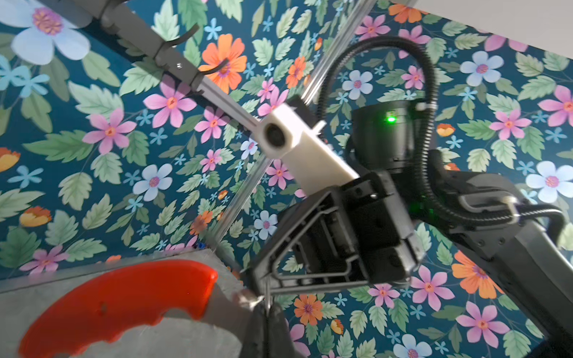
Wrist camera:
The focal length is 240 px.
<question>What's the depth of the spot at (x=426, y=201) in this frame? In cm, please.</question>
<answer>Its depth is about 23.7cm.</answer>
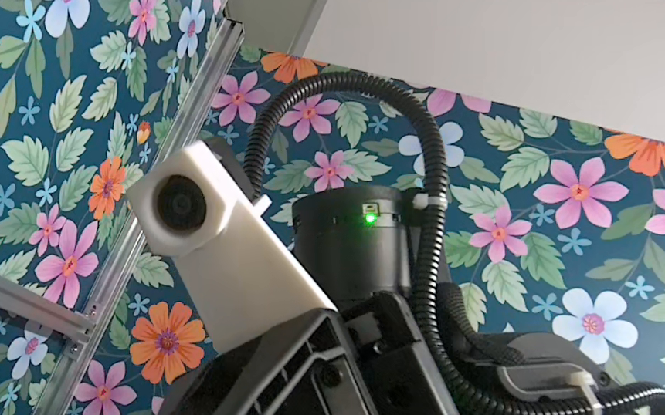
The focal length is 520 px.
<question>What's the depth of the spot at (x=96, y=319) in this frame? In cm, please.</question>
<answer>Its depth is about 71.4cm.</answer>
